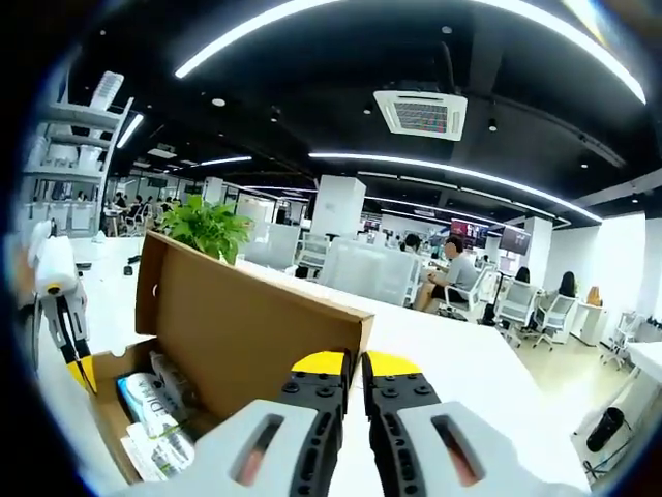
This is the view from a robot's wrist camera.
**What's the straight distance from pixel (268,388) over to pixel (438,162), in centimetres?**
The distance is about 391.1 cm.

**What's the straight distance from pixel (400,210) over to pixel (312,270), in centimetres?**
The distance is about 272.9 cm.

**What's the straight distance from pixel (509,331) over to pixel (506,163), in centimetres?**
The distance is about 264.2 cm.

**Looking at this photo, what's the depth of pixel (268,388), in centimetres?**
Its depth is about 15.2 cm.

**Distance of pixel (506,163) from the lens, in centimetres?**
254.5 cm or so.

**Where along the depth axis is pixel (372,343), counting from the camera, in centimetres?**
Depth: 57.5 cm.

